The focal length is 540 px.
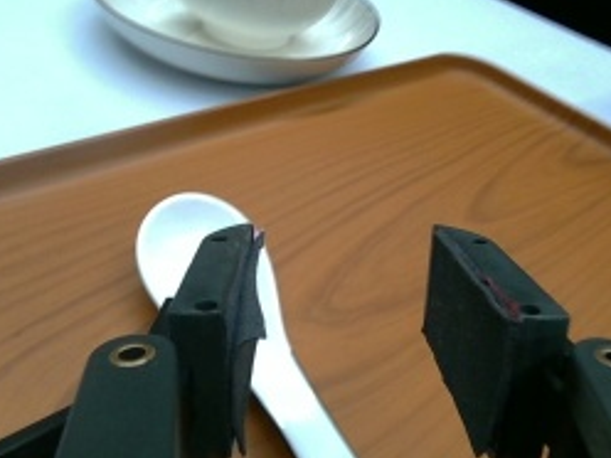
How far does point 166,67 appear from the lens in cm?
31.7

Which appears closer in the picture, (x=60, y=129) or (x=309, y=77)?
(x=60, y=129)

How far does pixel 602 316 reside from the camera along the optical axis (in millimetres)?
225

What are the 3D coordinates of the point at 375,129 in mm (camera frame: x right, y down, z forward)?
(39, -56, 304)

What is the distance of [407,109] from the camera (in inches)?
13.03

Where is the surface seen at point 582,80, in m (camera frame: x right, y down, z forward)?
(0.223, -0.120, 0.437)

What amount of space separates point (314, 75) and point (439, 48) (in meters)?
0.160

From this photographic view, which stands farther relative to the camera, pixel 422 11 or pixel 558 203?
pixel 422 11

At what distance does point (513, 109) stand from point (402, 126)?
9.8cm

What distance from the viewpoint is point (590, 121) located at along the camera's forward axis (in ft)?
1.137

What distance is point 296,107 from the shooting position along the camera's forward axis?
0.981 feet

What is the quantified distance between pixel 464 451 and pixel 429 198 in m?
0.131

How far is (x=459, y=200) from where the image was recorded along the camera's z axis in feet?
0.880

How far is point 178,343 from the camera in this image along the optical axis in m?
0.073

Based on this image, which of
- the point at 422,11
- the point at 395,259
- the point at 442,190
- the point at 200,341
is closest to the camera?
the point at 200,341

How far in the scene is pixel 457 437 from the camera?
0.551 feet

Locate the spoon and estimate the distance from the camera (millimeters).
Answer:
[176, 237], 185 millimeters

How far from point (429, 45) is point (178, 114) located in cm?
23.5
